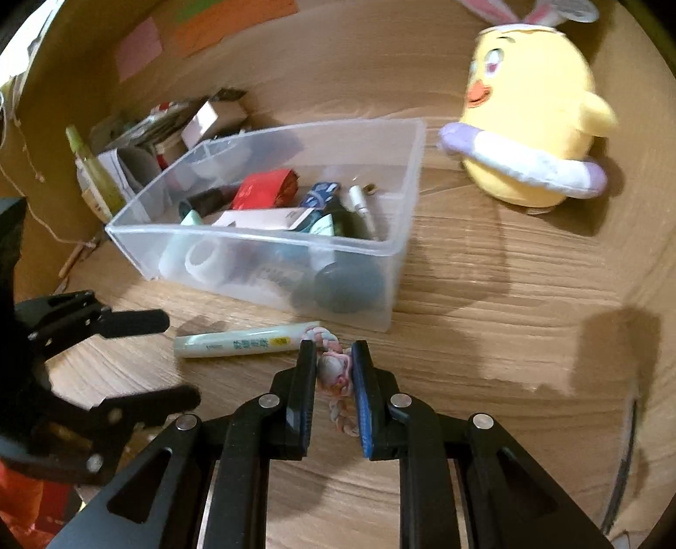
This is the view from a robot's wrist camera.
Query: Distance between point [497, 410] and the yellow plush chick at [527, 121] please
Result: My estimate is 185 millimetres.
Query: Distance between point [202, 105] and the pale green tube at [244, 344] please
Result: My estimate is 328 millimetres.
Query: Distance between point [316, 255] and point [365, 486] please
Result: My estimate is 113 millimetres.
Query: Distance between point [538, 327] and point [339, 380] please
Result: My estimate is 130 millimetres.
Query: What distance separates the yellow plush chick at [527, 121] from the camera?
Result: It's 129 millimetres away.
